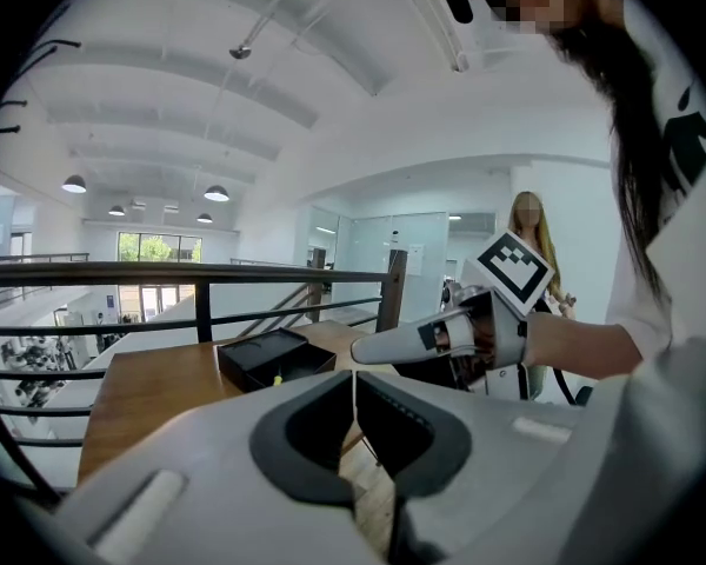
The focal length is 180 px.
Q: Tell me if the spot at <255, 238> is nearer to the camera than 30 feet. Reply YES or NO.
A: YES
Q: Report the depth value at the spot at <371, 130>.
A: approx. 6.0 feet
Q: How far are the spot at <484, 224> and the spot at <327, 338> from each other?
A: approx. 12.3 feet
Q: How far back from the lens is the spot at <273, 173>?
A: approx. 10.9 feet
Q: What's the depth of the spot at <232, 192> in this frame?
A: approx. 12.9 feet
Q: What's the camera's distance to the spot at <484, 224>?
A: approx. 9.7 feet
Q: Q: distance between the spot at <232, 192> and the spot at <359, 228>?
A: approx. 11.6 feet
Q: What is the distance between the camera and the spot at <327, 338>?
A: approx. 2.6 feet
